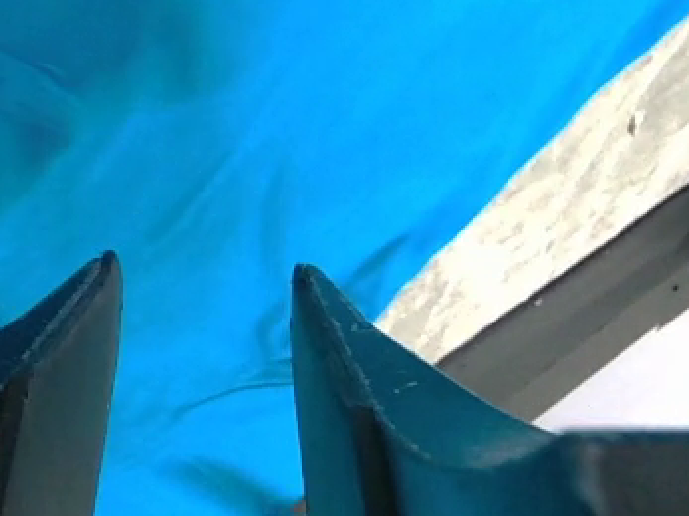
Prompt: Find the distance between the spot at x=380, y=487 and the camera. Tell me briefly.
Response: Close to 6.3 cm.

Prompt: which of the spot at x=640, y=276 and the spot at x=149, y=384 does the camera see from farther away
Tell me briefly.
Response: Looks like the spot at x=640, y=276.

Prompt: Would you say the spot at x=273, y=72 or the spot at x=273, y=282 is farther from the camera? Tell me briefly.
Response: It's the spot at x=273, y=282.

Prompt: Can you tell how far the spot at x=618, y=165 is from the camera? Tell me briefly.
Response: Depth: 33.8 cm.

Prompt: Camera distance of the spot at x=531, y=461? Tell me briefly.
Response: 4.1 cm.

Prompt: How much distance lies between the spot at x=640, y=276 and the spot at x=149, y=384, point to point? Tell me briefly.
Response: About 28.6 cm, straight-line.

